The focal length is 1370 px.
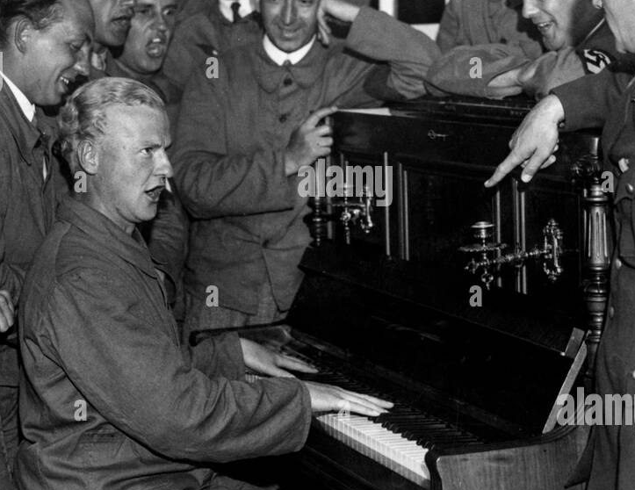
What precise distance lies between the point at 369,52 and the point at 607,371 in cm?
183

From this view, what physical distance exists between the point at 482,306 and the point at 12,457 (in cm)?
133

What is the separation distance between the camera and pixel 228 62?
442cm

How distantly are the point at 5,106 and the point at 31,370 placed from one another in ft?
2.93

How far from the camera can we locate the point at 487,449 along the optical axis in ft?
9.15

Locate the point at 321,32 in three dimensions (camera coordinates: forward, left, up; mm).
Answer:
(4381, -14, 680)

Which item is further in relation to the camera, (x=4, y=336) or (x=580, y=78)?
(x=4, y=336)

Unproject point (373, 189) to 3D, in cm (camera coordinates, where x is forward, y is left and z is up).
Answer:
(383, -16, 16)

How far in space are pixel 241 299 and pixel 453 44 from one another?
3.47 feet

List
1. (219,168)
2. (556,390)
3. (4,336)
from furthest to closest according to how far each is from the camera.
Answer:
(219,168)
(4,336)
(556,390)

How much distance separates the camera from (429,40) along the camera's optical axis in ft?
13.5

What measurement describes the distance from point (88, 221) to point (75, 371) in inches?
13.4

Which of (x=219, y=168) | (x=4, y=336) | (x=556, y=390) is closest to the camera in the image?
(x=556, y=390)

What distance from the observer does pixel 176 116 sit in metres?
4.63

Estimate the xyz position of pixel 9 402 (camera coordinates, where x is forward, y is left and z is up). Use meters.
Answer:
(3.65, 0.82, -0.42)

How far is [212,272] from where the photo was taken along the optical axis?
439cm

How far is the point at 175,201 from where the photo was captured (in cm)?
451

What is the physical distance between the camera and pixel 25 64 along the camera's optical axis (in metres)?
3.70

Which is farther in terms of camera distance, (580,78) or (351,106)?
(351,106)

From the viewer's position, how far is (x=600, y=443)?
8.50 feet

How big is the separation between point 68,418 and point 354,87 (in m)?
1.73

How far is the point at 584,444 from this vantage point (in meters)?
2.84

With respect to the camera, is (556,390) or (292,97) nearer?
(556,390)
